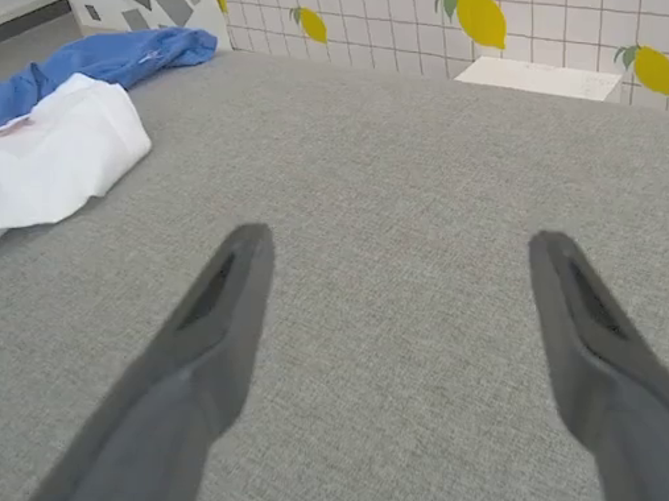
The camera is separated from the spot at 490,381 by 233 millimeters.
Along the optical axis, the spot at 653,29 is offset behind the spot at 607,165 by 464 millimeters.
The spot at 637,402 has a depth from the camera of 78 millimeters.
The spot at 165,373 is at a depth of 82 millimeters.
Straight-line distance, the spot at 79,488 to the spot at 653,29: 897 millimeters.
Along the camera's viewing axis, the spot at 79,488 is 68 millimeters out.
